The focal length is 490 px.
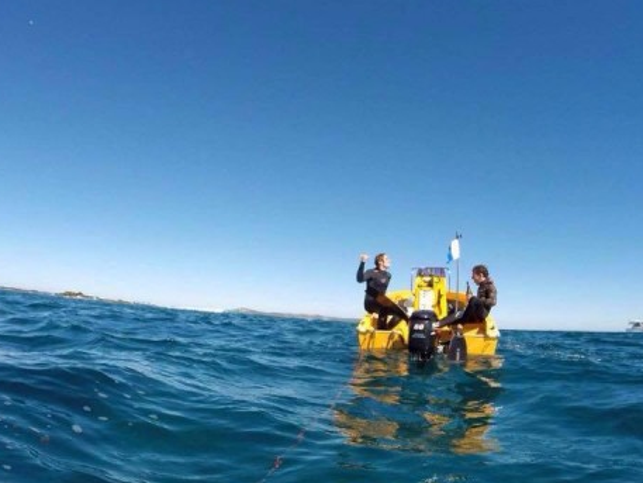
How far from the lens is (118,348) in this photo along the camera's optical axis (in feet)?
41.0

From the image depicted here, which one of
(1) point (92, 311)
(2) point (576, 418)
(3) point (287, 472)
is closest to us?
(3) point (287, 472)

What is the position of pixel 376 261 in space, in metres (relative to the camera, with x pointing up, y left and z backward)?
(-0.59, -1.56, -13.75)

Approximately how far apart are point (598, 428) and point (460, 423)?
2086 millimetres

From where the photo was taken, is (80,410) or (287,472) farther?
(80,410)

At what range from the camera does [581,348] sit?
69.4 feet

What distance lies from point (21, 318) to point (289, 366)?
10210mm

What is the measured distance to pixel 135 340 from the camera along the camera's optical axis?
1503 centimetres

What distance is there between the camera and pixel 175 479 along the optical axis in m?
5.03

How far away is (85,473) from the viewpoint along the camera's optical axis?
187 inches

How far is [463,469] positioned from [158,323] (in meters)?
22.3

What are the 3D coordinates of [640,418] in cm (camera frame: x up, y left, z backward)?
(-279, -500, -741)

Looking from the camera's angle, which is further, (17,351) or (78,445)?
(17,351)

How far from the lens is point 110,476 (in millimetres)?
4808

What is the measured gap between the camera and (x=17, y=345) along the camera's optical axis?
1085cm

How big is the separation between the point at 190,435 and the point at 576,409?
6.34 metres

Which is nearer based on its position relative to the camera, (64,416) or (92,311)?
(64,416)

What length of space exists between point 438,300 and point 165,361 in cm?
819

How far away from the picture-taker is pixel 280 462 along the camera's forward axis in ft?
18.5

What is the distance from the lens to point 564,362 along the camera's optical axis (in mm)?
13841

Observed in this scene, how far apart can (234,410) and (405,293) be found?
10.1m

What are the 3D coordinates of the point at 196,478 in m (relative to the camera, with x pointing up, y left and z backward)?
(-2.48, 1.30, -5.12)

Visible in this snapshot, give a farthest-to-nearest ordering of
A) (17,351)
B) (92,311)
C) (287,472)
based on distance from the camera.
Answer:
(92,311) > (17,351) > (287,472)
